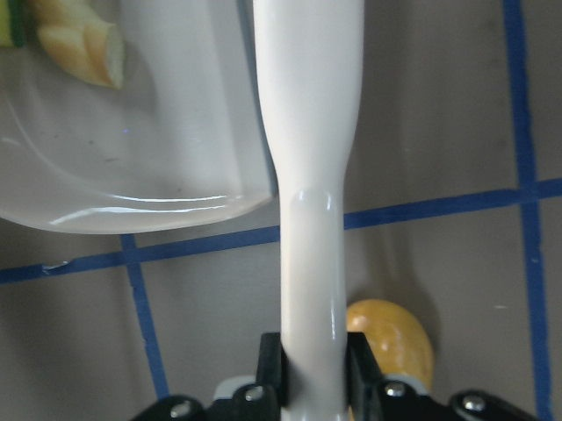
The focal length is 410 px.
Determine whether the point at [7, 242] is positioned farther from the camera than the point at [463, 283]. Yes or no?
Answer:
Yes.
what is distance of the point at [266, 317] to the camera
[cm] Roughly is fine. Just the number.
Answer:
26
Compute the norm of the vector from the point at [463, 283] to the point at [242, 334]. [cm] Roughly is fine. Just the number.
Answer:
14
